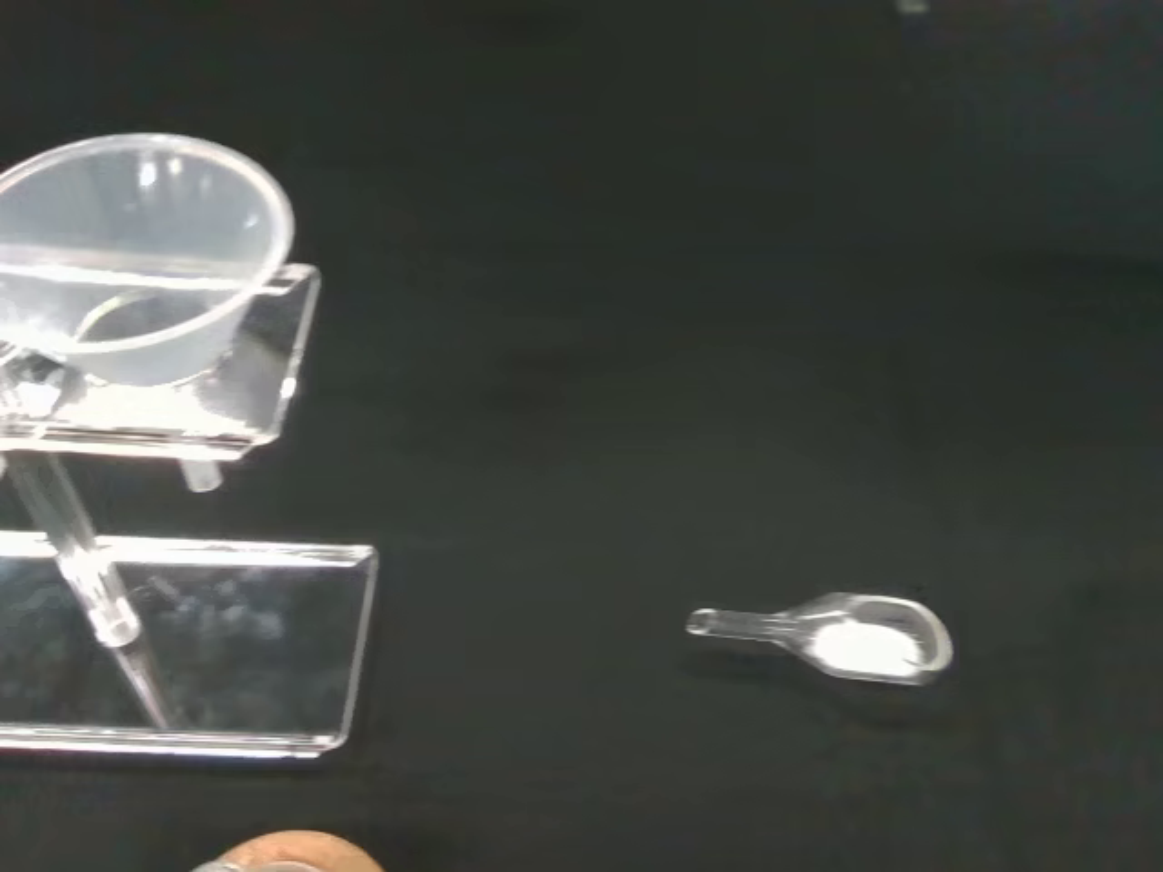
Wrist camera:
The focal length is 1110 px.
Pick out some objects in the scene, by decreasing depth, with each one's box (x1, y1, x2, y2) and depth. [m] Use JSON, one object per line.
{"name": "clear plastic scoop", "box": [687, 592, 952, 685], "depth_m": 0.470}
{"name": "clear acrylic stand", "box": [0, 265, 376, 758], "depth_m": 0.456}
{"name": "clear plastic cup", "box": [0, 134, 293, 385], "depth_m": 0.342}

